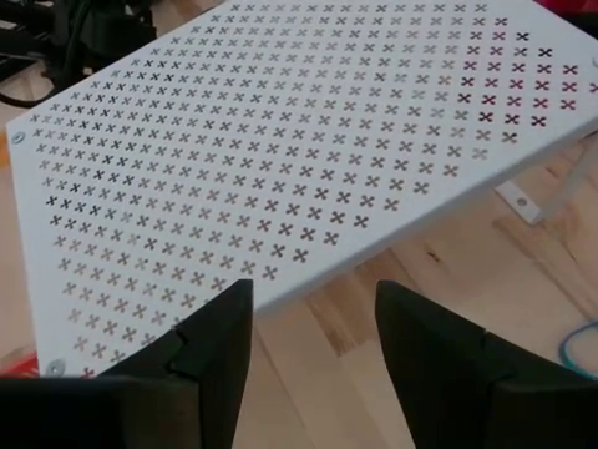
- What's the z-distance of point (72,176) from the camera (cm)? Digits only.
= 24.0
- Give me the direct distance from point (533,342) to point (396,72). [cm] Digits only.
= 19.9
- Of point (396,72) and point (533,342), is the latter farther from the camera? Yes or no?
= yes
